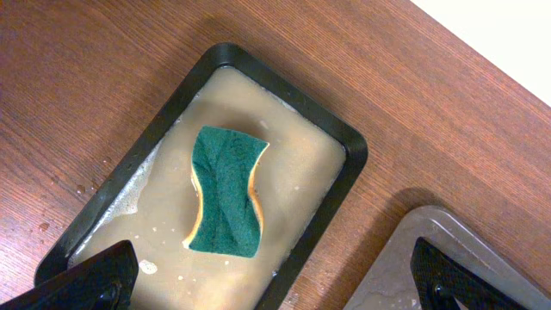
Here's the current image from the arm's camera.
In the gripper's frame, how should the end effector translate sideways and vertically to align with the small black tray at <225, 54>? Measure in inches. 2.0 inches to the left / 1.6 inches up
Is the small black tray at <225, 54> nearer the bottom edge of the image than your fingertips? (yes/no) no
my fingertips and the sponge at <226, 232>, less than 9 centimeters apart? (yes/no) no
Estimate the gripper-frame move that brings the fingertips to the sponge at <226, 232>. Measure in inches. 1.8 inches to the left / 4.0 inches down / 5.0 inches forward
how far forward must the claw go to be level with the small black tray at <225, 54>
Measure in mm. approximately 225 millimeters
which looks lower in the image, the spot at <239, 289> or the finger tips the spot at <239, 289>
